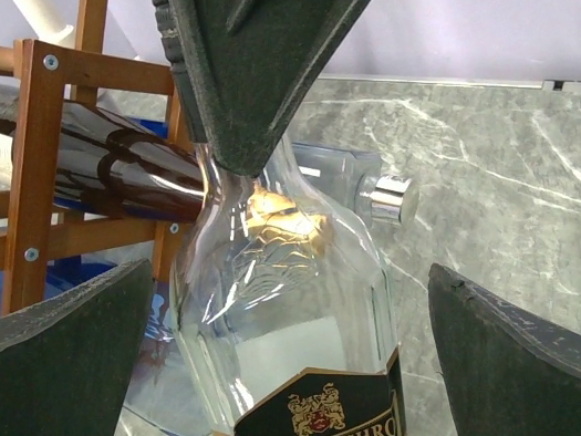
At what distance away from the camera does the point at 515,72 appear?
51.6 cm

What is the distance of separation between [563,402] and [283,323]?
75mm

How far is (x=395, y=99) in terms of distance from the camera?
508mm

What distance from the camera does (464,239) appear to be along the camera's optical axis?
37.0 cm

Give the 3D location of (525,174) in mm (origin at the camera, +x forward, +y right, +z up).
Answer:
(392, 197, 37)

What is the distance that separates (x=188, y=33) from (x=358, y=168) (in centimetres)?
22.2

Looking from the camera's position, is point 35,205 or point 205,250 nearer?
point 205,250

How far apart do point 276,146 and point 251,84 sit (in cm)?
1.8

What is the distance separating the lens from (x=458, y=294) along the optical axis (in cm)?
11.9

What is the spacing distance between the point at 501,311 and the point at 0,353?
3.77 inches

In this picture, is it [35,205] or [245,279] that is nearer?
[245,279]

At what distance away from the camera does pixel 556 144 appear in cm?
40.4

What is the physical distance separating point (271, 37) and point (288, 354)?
83mm

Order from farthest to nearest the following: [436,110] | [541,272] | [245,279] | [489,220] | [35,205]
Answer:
1. [436,110]
2. [489,220]
3. [541,272]
4. [35,205]
5. [245,279]

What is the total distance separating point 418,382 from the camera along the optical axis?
0.310 m

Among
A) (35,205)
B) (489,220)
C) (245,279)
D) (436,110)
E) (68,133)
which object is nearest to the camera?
(245,279)

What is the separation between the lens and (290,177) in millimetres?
136

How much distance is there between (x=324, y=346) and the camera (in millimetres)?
134

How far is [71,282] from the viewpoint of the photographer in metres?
0.314

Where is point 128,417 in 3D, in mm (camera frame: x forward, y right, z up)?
(359, -120, -149)

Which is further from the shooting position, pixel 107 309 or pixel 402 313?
pixel 402 313

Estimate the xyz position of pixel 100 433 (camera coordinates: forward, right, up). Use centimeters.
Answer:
(11.6, -4.6, -5.2)

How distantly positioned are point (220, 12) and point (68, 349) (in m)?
0.080
